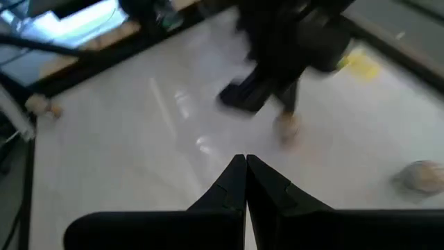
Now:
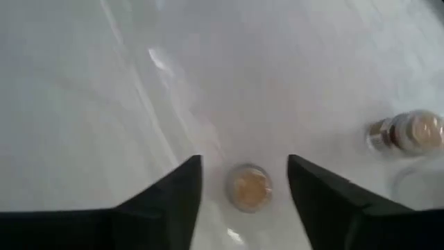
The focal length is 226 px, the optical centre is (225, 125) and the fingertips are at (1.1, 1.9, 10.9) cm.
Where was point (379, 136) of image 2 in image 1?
[400, 181]
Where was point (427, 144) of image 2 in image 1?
[429, 183]
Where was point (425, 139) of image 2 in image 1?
[427, 180]
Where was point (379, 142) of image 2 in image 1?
[402, 186]
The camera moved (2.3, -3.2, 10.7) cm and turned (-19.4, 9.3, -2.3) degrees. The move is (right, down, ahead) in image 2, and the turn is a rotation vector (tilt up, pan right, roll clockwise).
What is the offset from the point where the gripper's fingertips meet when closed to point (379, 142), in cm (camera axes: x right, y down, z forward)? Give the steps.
Match in image 1: (402, 186)
Lens distortion: small
With the camera's turn undone = (402, 186) rotated by (19.4, -9.3, 2.3) degrees = (344, 111)
Parallax in x = 344 - 379 = -35 px
Pixels from centre = 344 - 225 = 119 px
Depth = (focal length * move right - pixels from centre * move ahead) / parallax = (226 * 2.3 - 119 * 10.7) / (-35) = (519.8 - 1273.3) / (-35) = -753.5 / (-35) = 21.5 cm
Right of the camera = (x - centre x) * depth / focal length = (379 - 225) * 21.5 / 226 = 14.7 cm
Down from the camera = (y - centre y) * depth / focal length = (142 - 125) * 21.5 / 226 = 1.6 cm
Offset = (right, down, depth) - fingertips = (14.7, 1.6, 21.5) - (1.1, 1.9, 10.9) = (13.6, -0.3, 10.6) cm
Between the fingers? no
